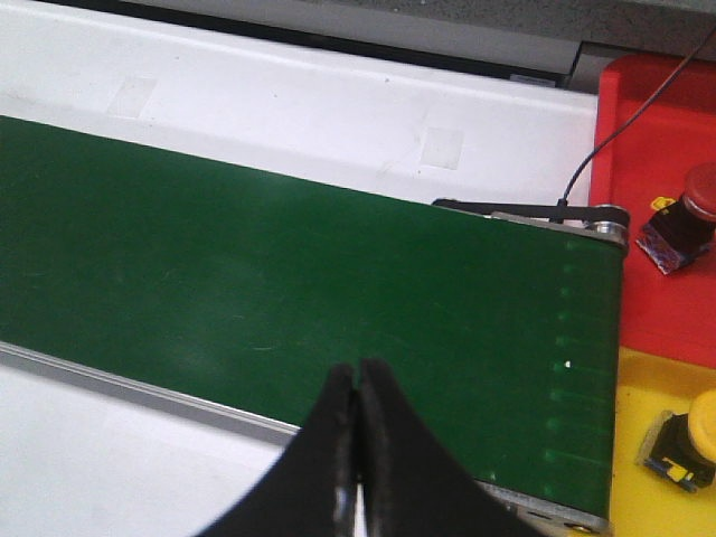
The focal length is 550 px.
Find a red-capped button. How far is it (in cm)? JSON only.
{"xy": [699, 190], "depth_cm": 32.9}
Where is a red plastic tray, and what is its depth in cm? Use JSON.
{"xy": [667, 310], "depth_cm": 36.9}
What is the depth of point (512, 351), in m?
0.289
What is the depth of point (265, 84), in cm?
49.5
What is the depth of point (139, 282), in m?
0.319
